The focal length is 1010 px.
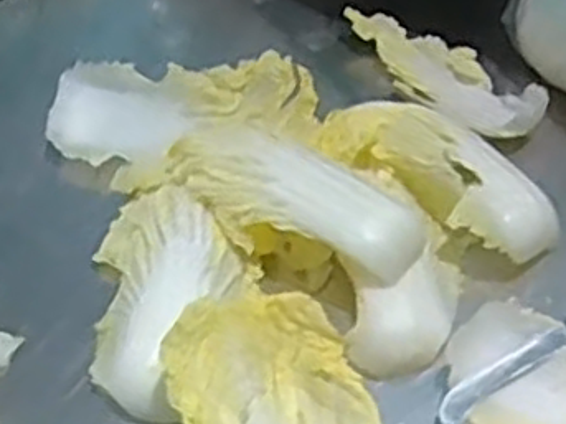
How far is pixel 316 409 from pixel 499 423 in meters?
0.113

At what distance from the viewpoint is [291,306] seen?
2.136 feet

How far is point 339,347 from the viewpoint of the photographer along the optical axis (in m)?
0.643

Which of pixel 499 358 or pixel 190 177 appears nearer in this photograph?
pixel 499 358

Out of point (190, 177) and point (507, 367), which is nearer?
point (507, 367)

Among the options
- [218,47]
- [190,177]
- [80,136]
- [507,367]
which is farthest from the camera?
[218,47]

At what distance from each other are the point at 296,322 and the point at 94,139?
0.246m

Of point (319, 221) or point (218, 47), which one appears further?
point (218, 47)

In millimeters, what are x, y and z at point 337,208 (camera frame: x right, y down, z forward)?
(36, -2, 663)

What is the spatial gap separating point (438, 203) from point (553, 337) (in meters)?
0.126

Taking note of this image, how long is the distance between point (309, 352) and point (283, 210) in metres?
0.096

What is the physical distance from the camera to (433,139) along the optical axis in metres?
0.714

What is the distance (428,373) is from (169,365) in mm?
170

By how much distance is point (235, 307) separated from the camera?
0.650 m

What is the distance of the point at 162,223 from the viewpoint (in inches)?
27.62

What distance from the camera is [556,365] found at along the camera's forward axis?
2.095 feet

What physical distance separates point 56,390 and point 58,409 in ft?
0.048

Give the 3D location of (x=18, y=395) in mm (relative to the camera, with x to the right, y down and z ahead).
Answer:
(-172, 119, 672)

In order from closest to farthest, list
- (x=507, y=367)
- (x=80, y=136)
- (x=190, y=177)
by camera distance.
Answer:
(x=507, y=367), (x=190, y=177), (x=80, y=136)

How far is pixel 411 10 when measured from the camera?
990 mm

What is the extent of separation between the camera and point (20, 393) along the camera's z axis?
673mm

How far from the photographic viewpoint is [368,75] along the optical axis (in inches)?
32.83

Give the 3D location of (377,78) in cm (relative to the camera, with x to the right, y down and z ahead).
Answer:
(7.8, -11.0, 83.0)
